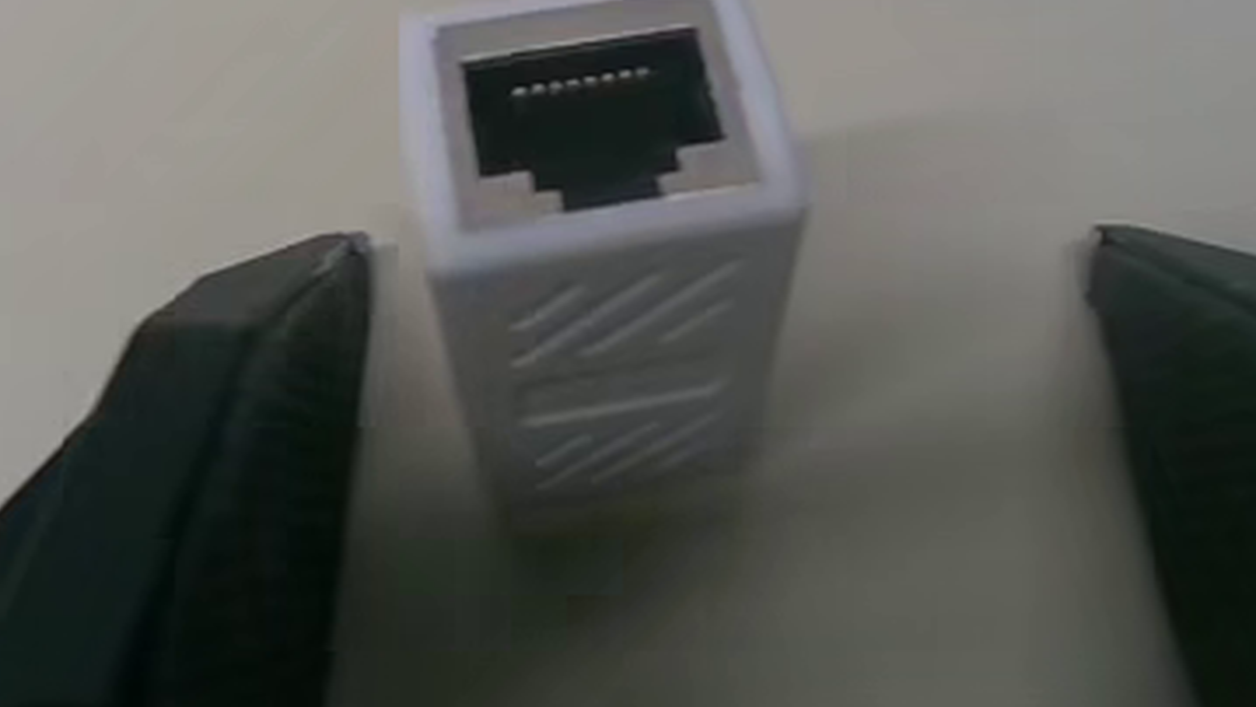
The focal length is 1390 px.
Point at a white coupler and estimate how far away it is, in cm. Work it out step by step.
Pixel: (607, 232)
Opposite edges: (428, 281), (802, 225)
Apparent size = sqrt((802 - 428)^2 + (281 - 225)^2) = 378 px
Real size ≈ 2.1 cm
Distance = focal length * real size / apparent size = 1390 * 2.1 / 378 = 7.7 cm
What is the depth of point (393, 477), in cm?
9.6
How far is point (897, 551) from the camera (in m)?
0.093
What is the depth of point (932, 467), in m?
0.096
